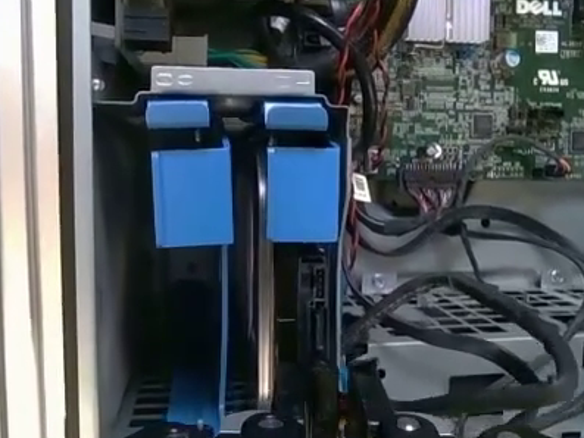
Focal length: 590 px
Operator: delta depth point [430, 19] vs point [100, 71] (mm)? Answer in JSON.
Robot: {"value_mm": 141}
Operator: delta depth point [458, 304] vs the dark plug at [319, 391] (mm)? Answer in JSON.
Robot: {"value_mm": 127}
Operator: From this vantage point, how far off is the disk at [305, 291] (mm)? Answer in JSON.
Robot: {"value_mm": 168}
Operator: What's the camera depth reading for point [474, 133] (mm)? Answer in JSON.
Robot: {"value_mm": 309}
